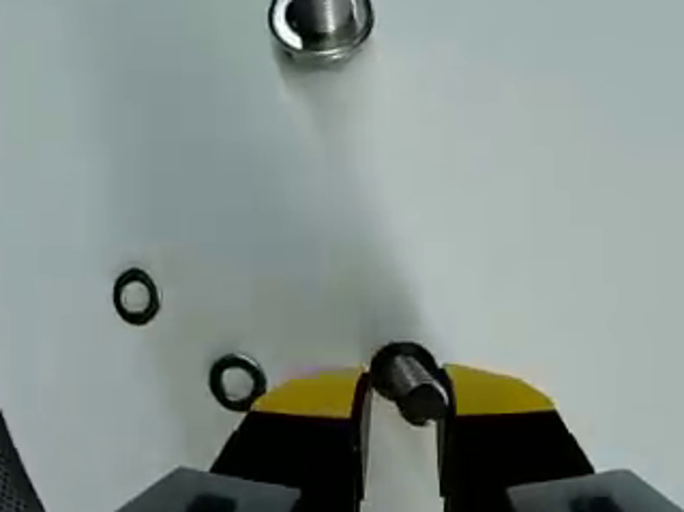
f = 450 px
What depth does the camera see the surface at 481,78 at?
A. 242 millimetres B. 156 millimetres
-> B
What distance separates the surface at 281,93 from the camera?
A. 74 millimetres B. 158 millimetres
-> B
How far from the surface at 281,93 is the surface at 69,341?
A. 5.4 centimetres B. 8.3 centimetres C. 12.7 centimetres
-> C
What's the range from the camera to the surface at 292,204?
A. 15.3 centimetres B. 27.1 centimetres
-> A
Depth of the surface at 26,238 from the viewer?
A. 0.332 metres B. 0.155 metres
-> B
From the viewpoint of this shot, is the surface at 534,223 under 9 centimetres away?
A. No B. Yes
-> A
